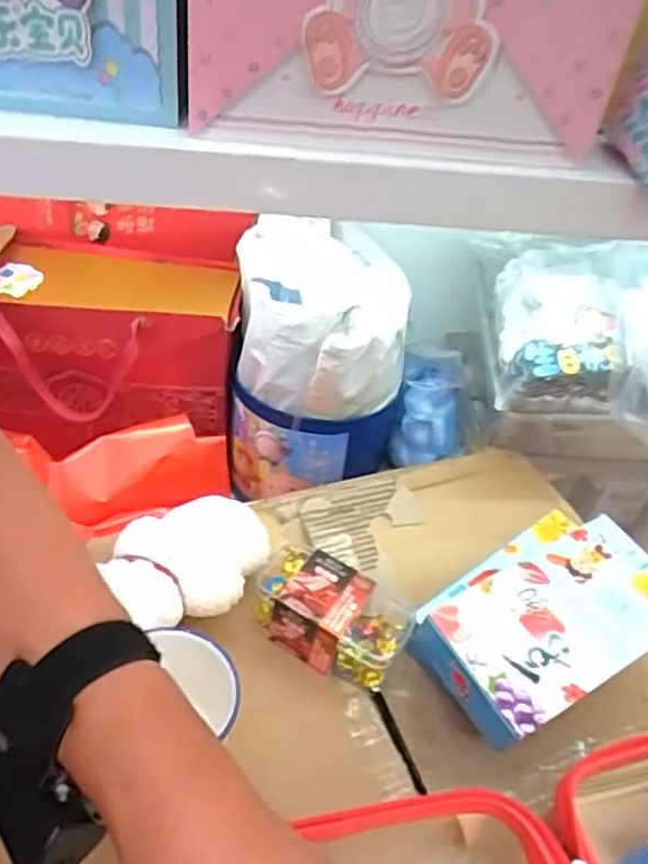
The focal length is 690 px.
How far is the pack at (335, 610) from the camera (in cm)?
53.7
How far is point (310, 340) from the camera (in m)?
0.658
